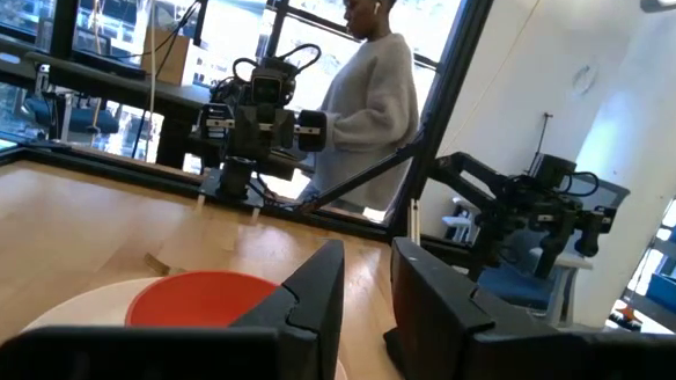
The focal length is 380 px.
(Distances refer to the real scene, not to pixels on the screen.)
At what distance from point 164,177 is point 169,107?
31.4 centimetres

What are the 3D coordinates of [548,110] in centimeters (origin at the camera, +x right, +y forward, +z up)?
(187.0, 333.8, 70.6)

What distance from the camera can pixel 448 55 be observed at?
0.736m

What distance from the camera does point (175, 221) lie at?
23.95 inches

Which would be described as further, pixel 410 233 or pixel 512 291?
pixel 512 291

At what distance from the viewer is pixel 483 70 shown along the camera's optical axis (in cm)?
321.7

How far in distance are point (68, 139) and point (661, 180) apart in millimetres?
4119

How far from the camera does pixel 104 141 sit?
7.339 ft

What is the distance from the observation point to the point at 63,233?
46.9 cm

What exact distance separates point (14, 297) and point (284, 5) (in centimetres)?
313.3

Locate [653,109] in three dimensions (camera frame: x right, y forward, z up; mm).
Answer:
(2577, 3060, 657)

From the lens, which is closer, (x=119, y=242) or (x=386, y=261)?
(x=119, y=242)

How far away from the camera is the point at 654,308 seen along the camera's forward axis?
9.019 ft

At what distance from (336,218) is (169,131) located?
1.715ft

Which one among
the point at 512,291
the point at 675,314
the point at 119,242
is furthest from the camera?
the point at 675,314

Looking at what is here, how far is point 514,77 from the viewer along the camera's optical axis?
3.246 m

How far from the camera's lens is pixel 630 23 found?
3154 millimetres

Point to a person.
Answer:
[372,86]
